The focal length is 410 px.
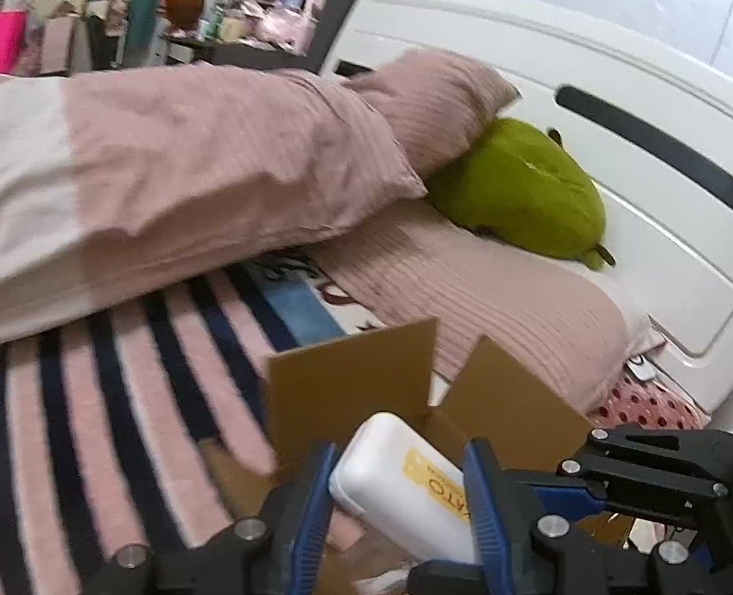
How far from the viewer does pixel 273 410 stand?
20.4 centimetres

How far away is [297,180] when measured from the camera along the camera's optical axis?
0.50 metres

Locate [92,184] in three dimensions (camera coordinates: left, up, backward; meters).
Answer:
(0.296, 0.130, -0.363)

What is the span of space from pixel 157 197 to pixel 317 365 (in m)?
0.31

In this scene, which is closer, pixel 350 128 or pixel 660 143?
pixel 350 128

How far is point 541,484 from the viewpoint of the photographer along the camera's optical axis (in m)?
0.12

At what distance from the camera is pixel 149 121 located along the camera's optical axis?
0.43 metres

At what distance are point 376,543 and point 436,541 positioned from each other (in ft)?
0.65

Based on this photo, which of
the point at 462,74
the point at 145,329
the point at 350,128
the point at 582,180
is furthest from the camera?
the point at 582,180

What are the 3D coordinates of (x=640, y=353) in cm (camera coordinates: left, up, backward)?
(-47.9, -8.7, -60.2)

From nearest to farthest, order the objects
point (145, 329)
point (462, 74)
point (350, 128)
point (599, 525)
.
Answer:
point (599, 525) → point (145, 329) → point (350, 128) → point (462, 74)

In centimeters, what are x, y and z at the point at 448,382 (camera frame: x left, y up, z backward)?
(-9.8, -10.1, -48.1)

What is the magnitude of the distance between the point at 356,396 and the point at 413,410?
0.06m

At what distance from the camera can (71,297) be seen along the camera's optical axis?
358mm

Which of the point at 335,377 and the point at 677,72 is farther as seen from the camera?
the point at 677,72

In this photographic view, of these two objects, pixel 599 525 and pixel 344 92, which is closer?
pixel 599 525

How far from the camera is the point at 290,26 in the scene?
1.32 m

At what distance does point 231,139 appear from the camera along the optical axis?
0.46m

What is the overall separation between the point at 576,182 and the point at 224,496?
0.69 metres

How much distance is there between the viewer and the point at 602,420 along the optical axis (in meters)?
0.49

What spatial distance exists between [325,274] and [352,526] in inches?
15.93

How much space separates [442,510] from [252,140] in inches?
18.54

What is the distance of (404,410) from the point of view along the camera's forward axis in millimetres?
279
